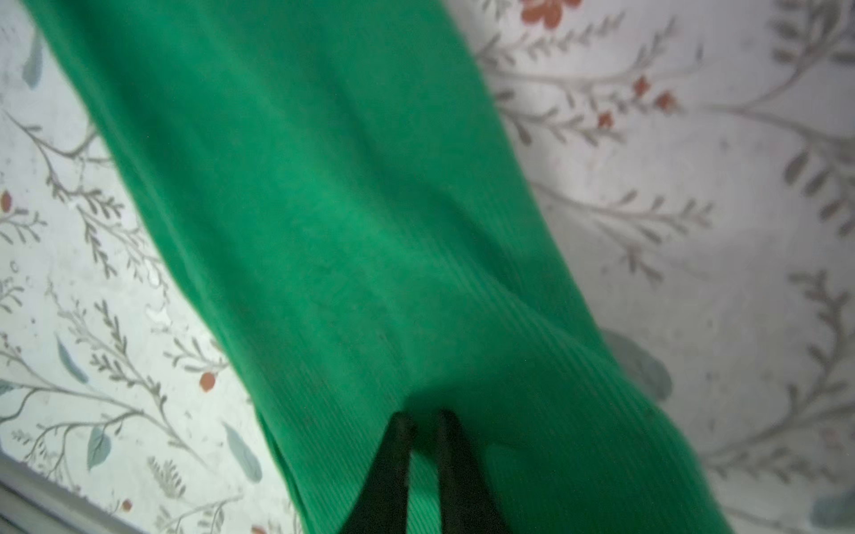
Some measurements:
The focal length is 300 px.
In tool terms, how much left/right and up/down until the tool tip points at the green cloth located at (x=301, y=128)?
=> 3.2 centimeters to the left, 8.1 centimeters up
how far ahead along the gripper direction is the green cloth
=> approximately 2.7 centimeters
